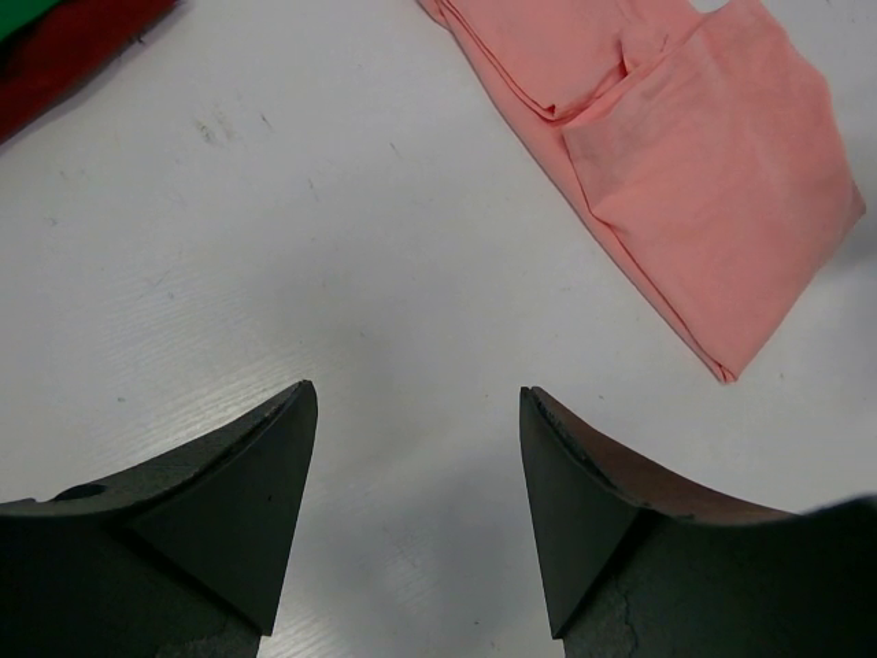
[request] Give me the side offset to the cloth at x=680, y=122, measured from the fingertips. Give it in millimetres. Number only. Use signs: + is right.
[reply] 175
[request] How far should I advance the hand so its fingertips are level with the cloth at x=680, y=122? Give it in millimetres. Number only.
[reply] 276
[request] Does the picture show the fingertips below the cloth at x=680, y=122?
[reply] yes
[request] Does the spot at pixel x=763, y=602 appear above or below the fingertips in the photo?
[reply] below
